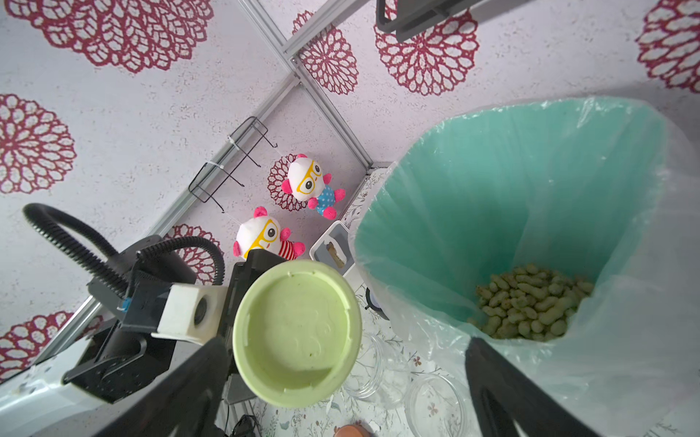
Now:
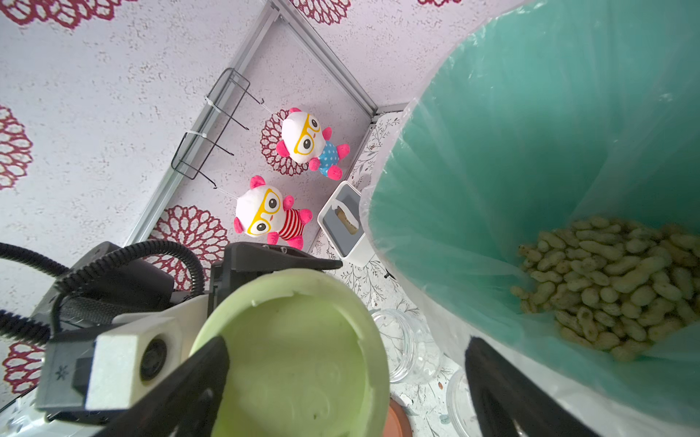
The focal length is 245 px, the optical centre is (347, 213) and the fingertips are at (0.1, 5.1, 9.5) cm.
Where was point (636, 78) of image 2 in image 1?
[537, 168]
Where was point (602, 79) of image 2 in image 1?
[518, 166]
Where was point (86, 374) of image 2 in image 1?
[160, 309]
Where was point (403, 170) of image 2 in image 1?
[383, 211]
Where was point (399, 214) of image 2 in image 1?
[379, 243]
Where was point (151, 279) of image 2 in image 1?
[181, 270]
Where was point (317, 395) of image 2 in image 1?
[314, 342]
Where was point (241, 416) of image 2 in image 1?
[262, 345]
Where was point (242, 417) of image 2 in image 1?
[263, 346]
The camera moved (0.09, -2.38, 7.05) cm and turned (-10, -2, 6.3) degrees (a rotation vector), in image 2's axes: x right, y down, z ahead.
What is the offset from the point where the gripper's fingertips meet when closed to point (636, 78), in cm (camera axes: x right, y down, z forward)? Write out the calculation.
In image 1: (537, 168)
Lens distortion: small
Corrected for the turn = (537, 168) rotated by (10, 2, -6.3) degrees = (554, 96)
Shift in x = 554 - 636 = -82 px
Pixels from centre = 554 - 347 = 207 px
Depth = (focal length * move right - pixels from centre * move ahead) / shift = (245 * 0.09 - 207 * 7.05) / (-82) = (22.05 - 1459.35) / (-82) = -1437.3 / (-82) = 17.5 cm
Right of the camera ≈ 20.8 cm
Down from the camera ≈ -9.0 cm
From the fingertips = (right, down, depth) - fingertips = (20.8, -9.0, 17.5) - (0.1, 5.1, 9.5) = (20.7, -14.1, 8.0) cm
Would the fingertips close on that exact spot? no
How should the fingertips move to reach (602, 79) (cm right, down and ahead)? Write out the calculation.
In image 1: (518, 166)
Lens distortion: small
Corrected for the turn = (518, 166) rotated by (10, 2, -6.3) degrees = (532, 97)
Shift in x = 532 - 602 = -70 px
Pixels from centre = 532 - 347 = 185 px
Depth = (focal length * move right - pixels from centre * move ahead) / shift = (245 * 0.09 - 185 * 7.05) / (-70) = (22.05 - 1304.25) / (-70) = -1282.2 / (-70) = 18.3 cm
Right of the camera ≈ 19.2 cm
Down from the camera ≈ -9.4 cm
From the fingertips = (right, down, depth) - fingertips = (19.2, -9.4, 18.3) - (0.1, 5.1, 9.5) = (19.1, -14.5, 8.8) cm
Would the fingertips close on that exact spot? no
